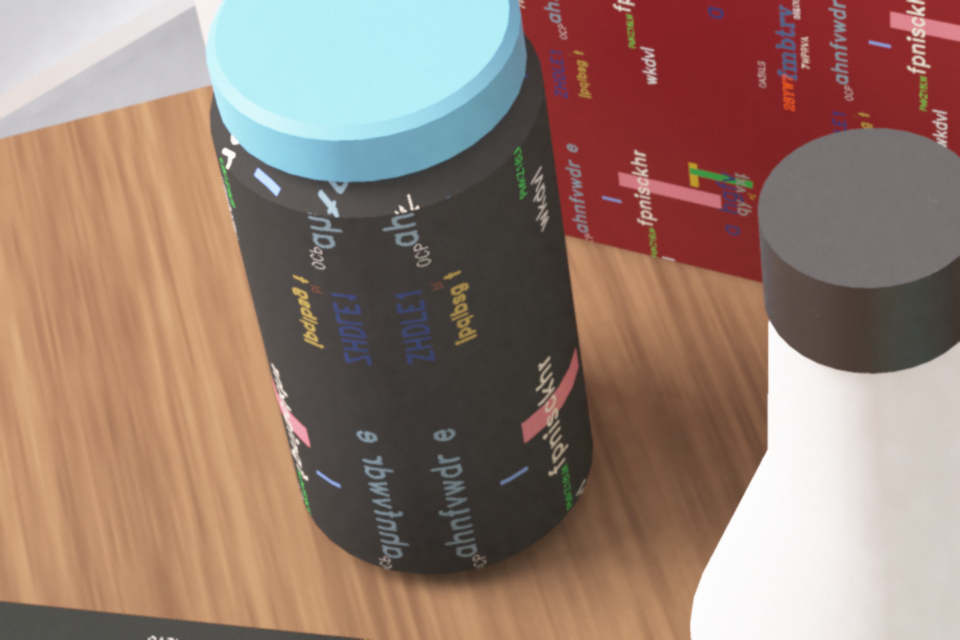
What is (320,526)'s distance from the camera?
670 millimetres

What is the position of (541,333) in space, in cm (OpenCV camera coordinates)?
(1.3, 0.3, 62.3)

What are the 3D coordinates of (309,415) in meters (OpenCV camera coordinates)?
(-0.036, 0.020, 0.634)

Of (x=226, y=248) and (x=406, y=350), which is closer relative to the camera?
(x=406, y=350)

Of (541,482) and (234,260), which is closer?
(541,482)

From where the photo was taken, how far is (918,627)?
44.1 centimetres

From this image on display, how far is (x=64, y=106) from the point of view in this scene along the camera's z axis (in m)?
2.032

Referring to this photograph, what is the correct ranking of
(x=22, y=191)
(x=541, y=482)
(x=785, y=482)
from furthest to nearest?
1. (x=22, y=191)
2. (x=541, y=482)
3. (x=785, y=482)

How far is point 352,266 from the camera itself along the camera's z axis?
1.931ft

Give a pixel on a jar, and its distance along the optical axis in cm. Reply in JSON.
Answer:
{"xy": [406, 269], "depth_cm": 58.9}

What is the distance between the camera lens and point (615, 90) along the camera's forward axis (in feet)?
2.251

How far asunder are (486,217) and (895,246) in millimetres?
195

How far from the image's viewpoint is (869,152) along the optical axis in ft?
1.355

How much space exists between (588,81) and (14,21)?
1.109 metres

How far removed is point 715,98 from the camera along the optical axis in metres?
0.674

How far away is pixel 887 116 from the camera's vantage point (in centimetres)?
65.6

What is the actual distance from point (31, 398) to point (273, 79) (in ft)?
0.548
